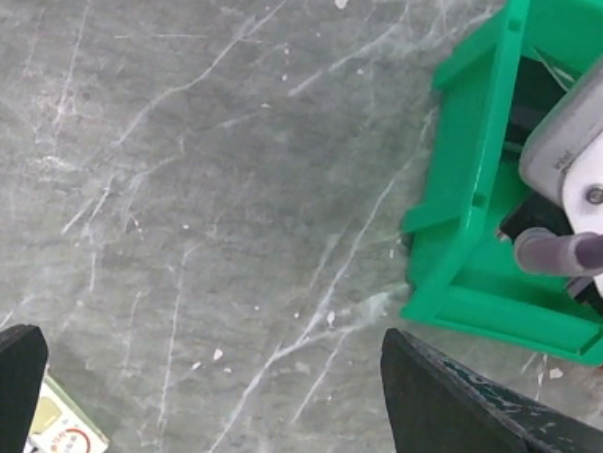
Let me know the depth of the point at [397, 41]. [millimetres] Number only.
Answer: 389
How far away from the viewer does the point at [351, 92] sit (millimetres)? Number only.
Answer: 376
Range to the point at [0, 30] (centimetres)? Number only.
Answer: 32.6
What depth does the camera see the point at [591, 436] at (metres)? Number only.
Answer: 0.092
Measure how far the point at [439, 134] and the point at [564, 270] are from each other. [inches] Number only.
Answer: 8.9
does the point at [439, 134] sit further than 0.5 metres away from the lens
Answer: No
